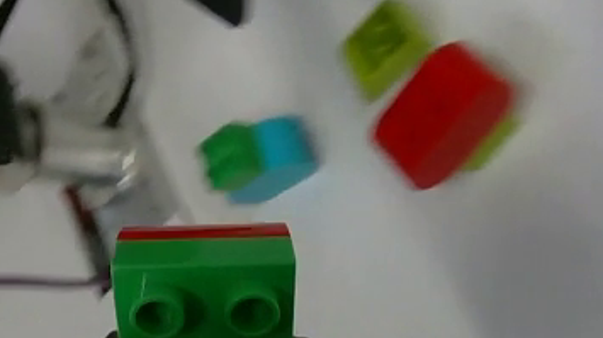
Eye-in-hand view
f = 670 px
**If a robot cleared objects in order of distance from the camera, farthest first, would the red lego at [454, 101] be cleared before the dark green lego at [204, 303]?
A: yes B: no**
A

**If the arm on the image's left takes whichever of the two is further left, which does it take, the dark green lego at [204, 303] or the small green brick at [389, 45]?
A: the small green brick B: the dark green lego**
B

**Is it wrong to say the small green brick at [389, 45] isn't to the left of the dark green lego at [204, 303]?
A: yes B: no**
B

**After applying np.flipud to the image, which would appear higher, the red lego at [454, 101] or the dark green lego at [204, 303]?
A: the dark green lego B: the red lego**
A

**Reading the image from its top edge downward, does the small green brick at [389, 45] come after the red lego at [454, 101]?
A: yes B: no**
B

